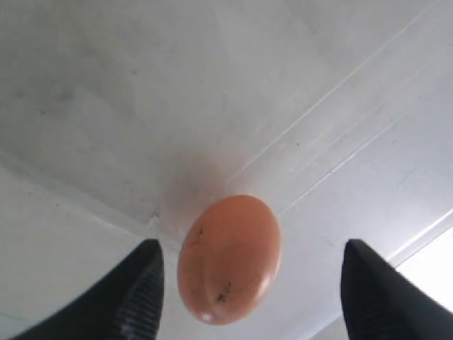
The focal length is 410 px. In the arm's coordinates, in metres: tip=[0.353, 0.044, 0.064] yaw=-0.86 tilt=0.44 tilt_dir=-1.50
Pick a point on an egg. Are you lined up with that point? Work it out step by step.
Egg: at (231, 259)
Going straight down, the gripper lands at: (201, 147)
Gap right in the picture ~ 0.001 m
Gap up in the picture ~ -0.030 m
Picture right, in the arm's axes = (cos(yaw), sin(yaw)) = (cos(-0.86), sin(-0.86)) = (0.652, -0.758)
Picture up, in the arm's axes = (-sin(yaw), cos(yaw)) = (0.758, 0.652)
Move = gap right * picture right + gap up * picture up = 0.001 * (0.652, -0.758) + (-0.030) * (0.758, 0.652) = (-0.022, -0.020) m
Goal = tip + move = (0.353, 0.044) + (-0.022, -0.020) = (0.331, 0.024) m
Length of the move = sqrt((-0.022)**2 + (-0.020)**2) = 0.030 m
Lined up (within 0.02 m)? 0.030 >= 0.02, so no
